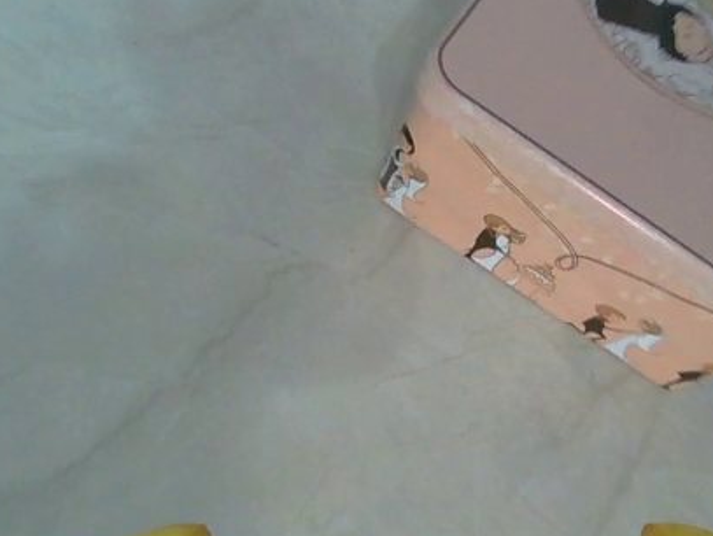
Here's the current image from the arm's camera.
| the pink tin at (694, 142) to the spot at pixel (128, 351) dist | 0.23m |
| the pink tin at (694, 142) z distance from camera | 0.25m |
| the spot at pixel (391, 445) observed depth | 0.27m |
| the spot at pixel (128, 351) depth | 0.26m |
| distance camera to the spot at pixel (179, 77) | 0.31m |
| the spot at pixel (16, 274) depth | 0.26m |
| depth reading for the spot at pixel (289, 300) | 0.28m |
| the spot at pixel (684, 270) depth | 0.24m |
